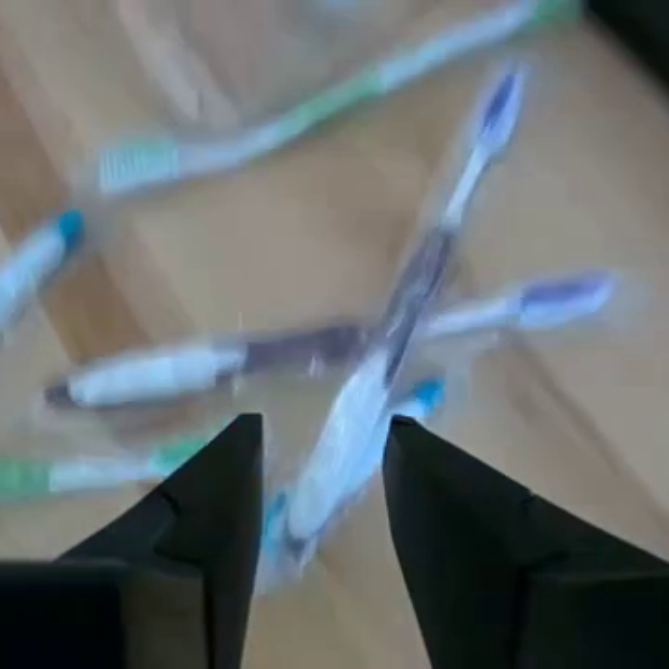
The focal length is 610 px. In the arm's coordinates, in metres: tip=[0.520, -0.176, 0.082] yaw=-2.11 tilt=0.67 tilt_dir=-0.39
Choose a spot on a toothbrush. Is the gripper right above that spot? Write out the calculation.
Toothbrush: at (153, 160)
Spot straight below the gripper: (332, 473)
Gap right in the picture ≈ -0.063 m
Gap up in the picture ≈ 0.113 m
Picture right, in the arm's axes = (cos(yaw), sin(yaw)) = (cos(-2.11), sin(-2.11)) = (-0.513, -0.858)
Picture up, in the arm's axes = (-sin(yaw), cos(yaw)) = (0.858, -0.513)
Move = gap right × picture right + gap up × picture up = -0.063 × (-0.513, -0.858) + 0.113 × (0.858, -0.513) = (0.129, -0.004) m
Goal = tip + move = (0.520, -0.176) + (0.129, -0.004) = (0.649, -0.180) m
Distance to move = √(0.129² + (-0.004)²) = 0.129 m
Lined up (within 0.02 m)? 0.129 ≥ 0.02, so no
